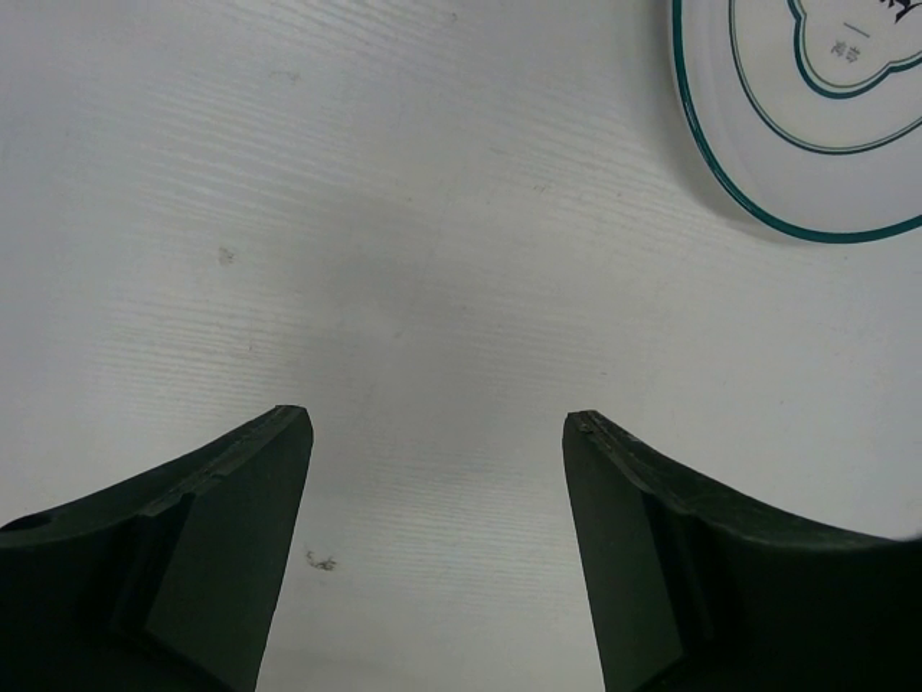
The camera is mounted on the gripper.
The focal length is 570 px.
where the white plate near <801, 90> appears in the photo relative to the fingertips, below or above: Above.
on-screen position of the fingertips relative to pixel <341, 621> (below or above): Above.
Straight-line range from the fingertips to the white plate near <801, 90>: 21.2 centimetres.
